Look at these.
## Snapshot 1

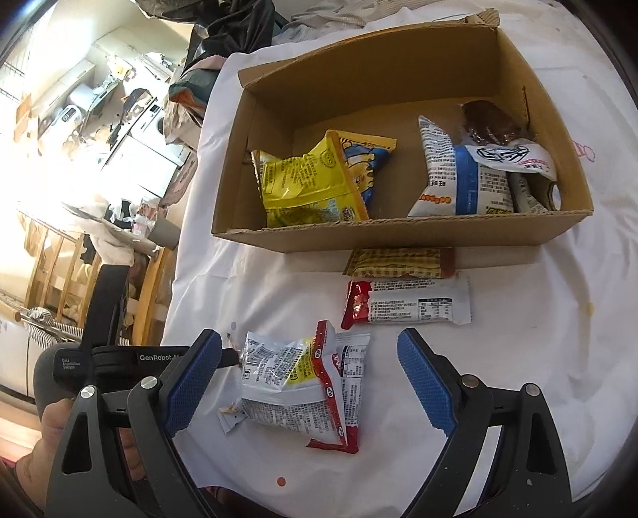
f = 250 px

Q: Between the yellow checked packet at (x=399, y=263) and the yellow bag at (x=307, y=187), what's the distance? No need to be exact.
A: about 9 cm
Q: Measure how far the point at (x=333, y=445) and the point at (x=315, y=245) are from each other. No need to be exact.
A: about 17 cm
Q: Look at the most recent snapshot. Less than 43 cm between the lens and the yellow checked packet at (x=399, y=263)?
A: yes
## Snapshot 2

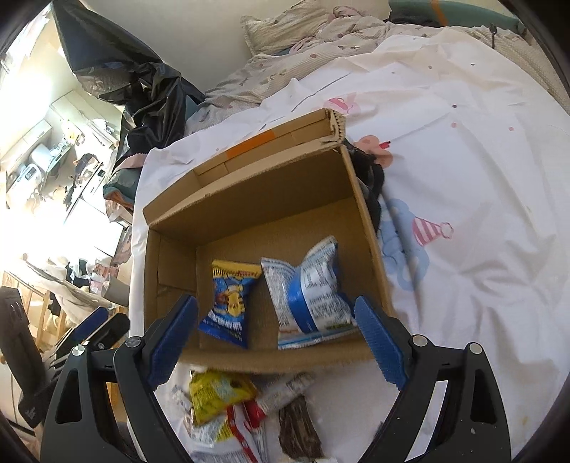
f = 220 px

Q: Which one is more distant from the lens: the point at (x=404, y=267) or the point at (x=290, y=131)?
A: the point at (x=290, y=131)
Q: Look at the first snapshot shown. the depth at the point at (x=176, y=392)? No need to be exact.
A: about 6 cm
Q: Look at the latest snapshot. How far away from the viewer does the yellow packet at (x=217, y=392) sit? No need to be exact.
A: about 19 cm
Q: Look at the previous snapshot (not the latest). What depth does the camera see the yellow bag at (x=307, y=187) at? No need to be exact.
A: about 18 cm
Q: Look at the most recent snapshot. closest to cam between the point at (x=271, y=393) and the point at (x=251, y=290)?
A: the point at (x=271, y=393)
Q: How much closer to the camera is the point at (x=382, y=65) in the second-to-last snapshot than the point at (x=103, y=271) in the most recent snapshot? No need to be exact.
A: 153 cm
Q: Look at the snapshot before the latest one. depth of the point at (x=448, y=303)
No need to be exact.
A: about 16 cm
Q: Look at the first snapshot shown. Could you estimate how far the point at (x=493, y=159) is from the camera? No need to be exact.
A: about 11 cm
